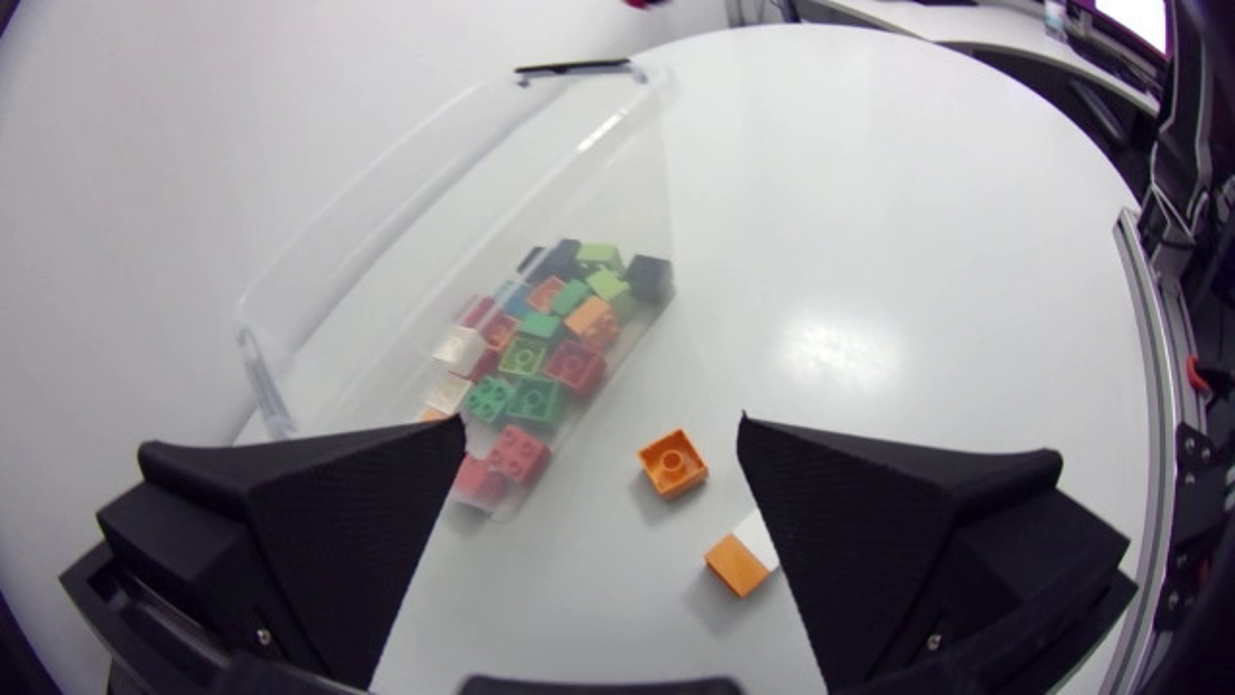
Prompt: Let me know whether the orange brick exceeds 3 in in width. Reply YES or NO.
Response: NO

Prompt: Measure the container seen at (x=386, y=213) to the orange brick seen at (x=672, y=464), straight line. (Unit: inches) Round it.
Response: 10

